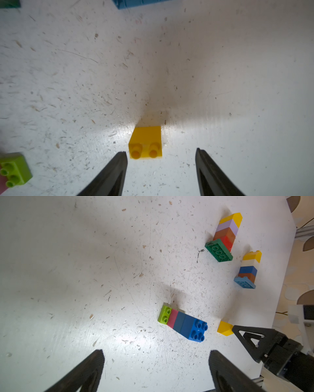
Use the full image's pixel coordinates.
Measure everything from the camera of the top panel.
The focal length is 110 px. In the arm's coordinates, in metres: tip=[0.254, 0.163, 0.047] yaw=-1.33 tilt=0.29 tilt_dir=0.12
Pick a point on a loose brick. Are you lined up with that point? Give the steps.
Loose brick: pixel (145, 142)
Going straight down, the gripper lands at: (159, 150)
Gap right in the image ~ -0.014 m
Gap up in the image ~ 0.005 m
Image right, in the arm's axes = (cos(yaw), sin(yaw)) = (cos(-1.33), sin(-1.33)) = (0.238, -0.971)
Image up, in the arm's axes = (-sin(yaw), cos(yaw)) = (0.971, 0.238)
Move = gap right * image right + gap up * image up = -0.014 * (0.238, -0.971) + 0.005 * (0.971, 0.238) = (0.002, 0.015) m
Target = tip + move = (0.254, 0.163) + (0.002, 0.015) = (0.256, 0.178) m
Length of the move = sqrt(0.002**2 + 0.015**2) = 0.015 m
Lined up (within 0.02 m)? 0.015 < 0.02, so yes
